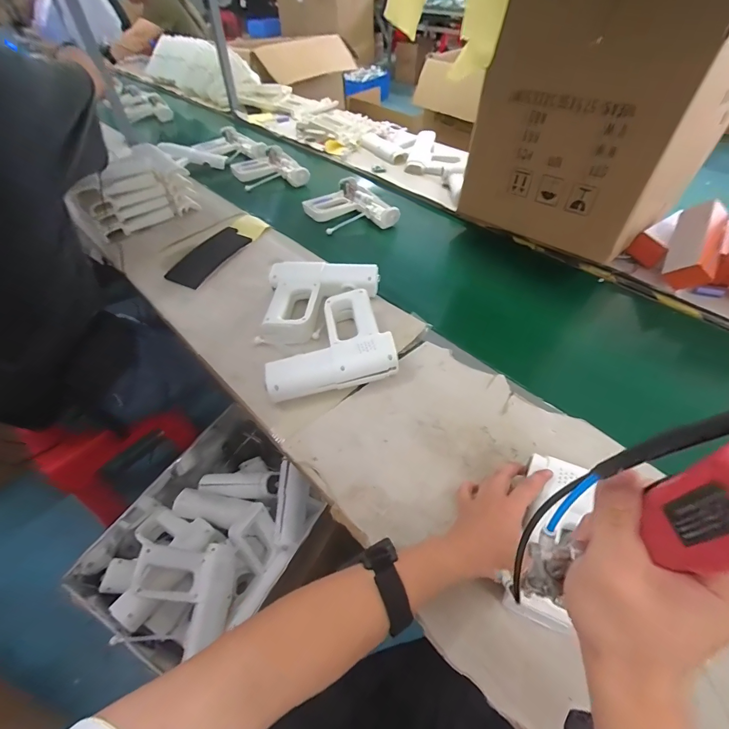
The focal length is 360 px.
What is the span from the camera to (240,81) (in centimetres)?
155.1

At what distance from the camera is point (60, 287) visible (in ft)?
2.602

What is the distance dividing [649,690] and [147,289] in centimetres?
90.7

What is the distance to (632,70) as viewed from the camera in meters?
0.570

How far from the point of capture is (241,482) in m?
0.916

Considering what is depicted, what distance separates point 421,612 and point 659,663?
26.6 centimetres

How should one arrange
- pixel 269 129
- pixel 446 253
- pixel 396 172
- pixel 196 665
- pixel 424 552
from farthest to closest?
pixel 269 129
pixel 396 172
pixel 446 253
pixel 424 552
pixel 196 665

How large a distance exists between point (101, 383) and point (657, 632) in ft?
3.696

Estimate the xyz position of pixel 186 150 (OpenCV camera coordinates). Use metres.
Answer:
(-0.613, -0.734, 1.239)

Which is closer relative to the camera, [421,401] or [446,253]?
[421,401]

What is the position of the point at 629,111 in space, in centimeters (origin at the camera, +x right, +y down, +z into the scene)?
(43.8, -41.9, 59.6)

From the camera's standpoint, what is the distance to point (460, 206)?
0.887 m

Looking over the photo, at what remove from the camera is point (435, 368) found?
24.54 inches

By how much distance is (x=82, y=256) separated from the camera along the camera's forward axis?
28.20 inches

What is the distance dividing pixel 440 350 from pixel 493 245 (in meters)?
0.490

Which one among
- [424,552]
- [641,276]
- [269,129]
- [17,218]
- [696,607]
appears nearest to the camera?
[696,607]

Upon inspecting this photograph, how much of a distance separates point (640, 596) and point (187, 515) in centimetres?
87.2

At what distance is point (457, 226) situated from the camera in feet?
3.200

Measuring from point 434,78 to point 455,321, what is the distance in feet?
4.238

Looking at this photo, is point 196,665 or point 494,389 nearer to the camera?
point 196,665

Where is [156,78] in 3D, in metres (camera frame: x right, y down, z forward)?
(-1.180, -1.624, 2.050)

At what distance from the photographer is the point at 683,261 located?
27.75 inches

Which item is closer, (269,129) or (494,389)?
(494,389)
